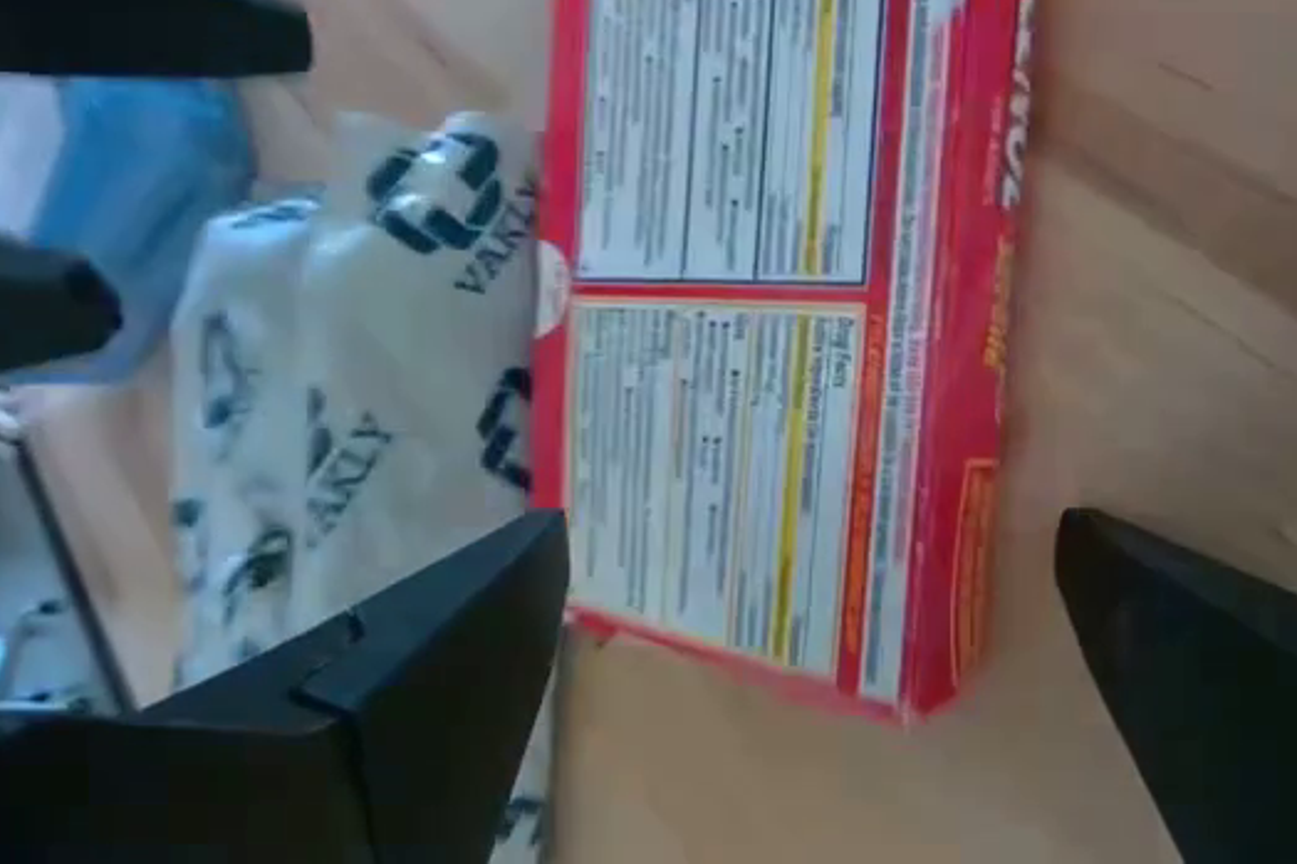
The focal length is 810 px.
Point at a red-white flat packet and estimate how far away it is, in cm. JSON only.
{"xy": [763, 323], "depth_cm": 11.5}
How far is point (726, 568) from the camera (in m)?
0.120
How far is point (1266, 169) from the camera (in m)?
0.106
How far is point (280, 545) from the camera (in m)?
0.147
